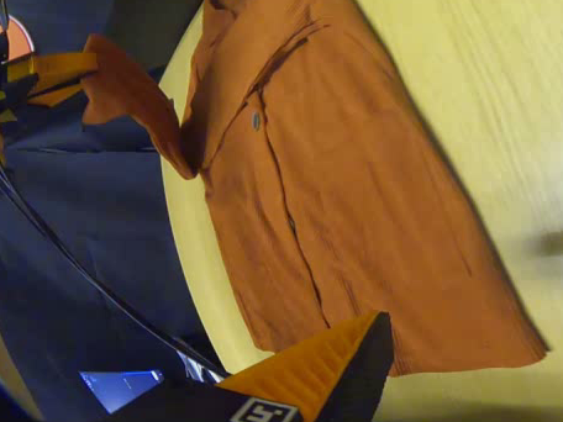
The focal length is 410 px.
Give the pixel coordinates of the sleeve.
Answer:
[125, 96]

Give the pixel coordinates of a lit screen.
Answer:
[116, 390]

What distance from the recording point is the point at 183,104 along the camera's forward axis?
0.776 m

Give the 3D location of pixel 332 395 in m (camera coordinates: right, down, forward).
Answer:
(0.007, 0.057, 0.101)

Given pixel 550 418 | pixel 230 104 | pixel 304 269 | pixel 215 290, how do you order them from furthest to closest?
pixel 215 290 > pixel 230 104 > pixel 304 269 > pixel 550 418

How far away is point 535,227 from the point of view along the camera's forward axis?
0.190 m

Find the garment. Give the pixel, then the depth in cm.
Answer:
[320, 183], 35.5 cm

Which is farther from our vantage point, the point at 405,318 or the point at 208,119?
the point at 208,119

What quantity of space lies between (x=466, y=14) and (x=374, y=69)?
87 millimetres

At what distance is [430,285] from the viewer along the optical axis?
26.1cm

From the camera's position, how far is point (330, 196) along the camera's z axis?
0.345m

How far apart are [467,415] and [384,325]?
8.07 inches

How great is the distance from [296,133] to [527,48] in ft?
0.791

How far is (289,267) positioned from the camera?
1.387 feet

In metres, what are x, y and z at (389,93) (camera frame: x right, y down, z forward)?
(0.075, -0.096, 0.268)

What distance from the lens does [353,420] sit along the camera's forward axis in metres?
0.102

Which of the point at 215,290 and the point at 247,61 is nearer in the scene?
the point at 247,61

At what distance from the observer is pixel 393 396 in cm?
34.4

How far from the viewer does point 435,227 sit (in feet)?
0.814

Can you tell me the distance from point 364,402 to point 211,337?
830 mm
